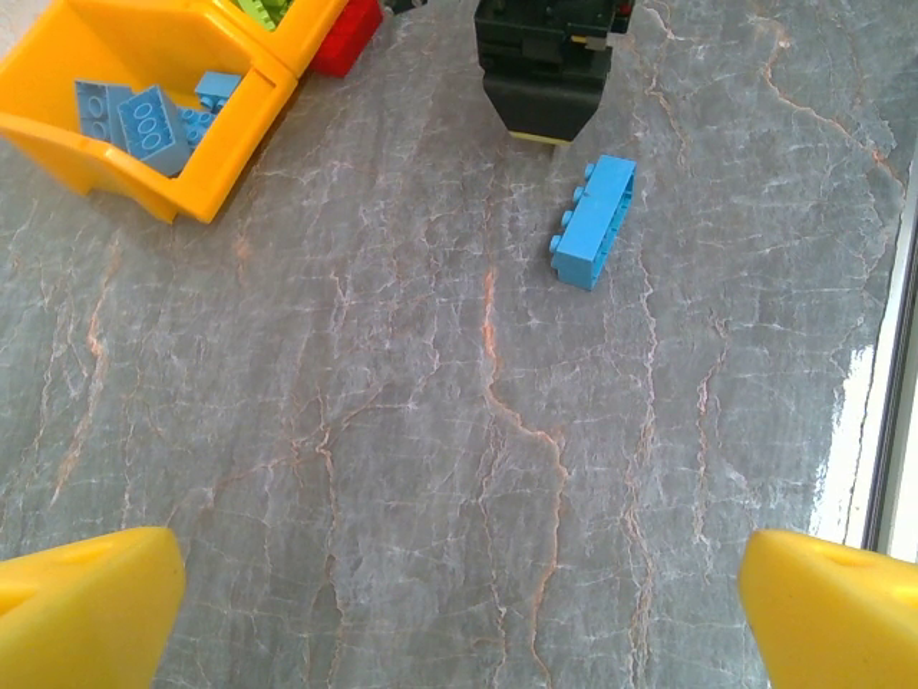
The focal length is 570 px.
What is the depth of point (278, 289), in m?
0.349
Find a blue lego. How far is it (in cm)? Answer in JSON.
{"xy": [591, 226], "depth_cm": 28.3}
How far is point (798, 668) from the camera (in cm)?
8.0
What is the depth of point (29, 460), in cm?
34.0
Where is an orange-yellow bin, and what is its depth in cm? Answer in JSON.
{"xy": [138, 43], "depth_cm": 40.5}
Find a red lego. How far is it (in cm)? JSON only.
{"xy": [359, 22], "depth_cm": 40.8}
